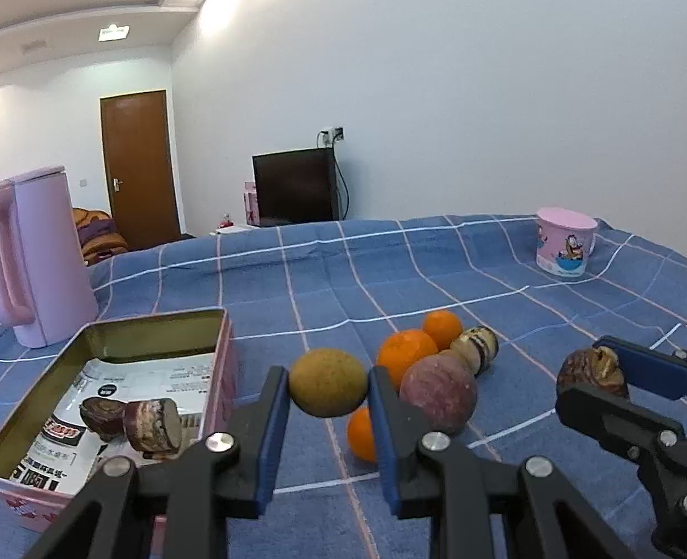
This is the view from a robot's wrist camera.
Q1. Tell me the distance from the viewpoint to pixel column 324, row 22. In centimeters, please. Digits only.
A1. 154.5

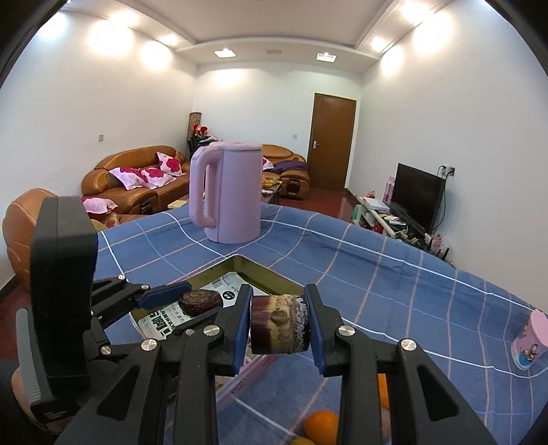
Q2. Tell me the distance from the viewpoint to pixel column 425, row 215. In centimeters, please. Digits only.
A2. 133.7

